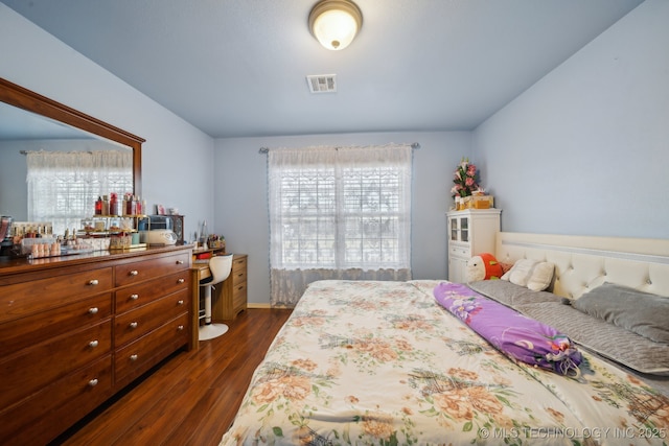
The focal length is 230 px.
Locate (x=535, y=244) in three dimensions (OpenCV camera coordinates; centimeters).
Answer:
(188, 20, 214)

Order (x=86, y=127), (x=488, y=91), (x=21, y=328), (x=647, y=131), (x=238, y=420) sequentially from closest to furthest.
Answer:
(x=238, y=420) → (x=21, y=328) → (x=647, y=131) → (x=86, y=127) → (x=488, y=91)

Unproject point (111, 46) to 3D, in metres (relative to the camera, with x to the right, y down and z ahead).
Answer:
(-1.66, -1.31, 1.70)

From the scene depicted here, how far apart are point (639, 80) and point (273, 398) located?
2665mm

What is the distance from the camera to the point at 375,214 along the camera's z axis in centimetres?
336

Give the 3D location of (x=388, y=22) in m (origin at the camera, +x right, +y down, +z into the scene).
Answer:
(0.36, -1.33, 1.52)

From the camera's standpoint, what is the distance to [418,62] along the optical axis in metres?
1.90

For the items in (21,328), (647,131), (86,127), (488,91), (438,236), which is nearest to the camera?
(21,328)

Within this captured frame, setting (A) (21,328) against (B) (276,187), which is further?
(B) (276,187)

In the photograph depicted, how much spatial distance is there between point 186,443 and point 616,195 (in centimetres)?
312

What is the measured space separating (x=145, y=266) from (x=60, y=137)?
111cm

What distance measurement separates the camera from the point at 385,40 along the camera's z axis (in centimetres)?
166

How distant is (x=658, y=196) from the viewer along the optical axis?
136cm

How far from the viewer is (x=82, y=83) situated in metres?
1.81

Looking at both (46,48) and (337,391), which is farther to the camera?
(46,48)

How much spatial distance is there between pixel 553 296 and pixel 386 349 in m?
1.38

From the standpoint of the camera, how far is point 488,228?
2.70 metres

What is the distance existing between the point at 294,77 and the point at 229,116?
3.92 feet

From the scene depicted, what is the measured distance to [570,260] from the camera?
5.87ft

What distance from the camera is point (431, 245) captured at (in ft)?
11.0

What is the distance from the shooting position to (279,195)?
11.3ft

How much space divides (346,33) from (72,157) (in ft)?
7.32
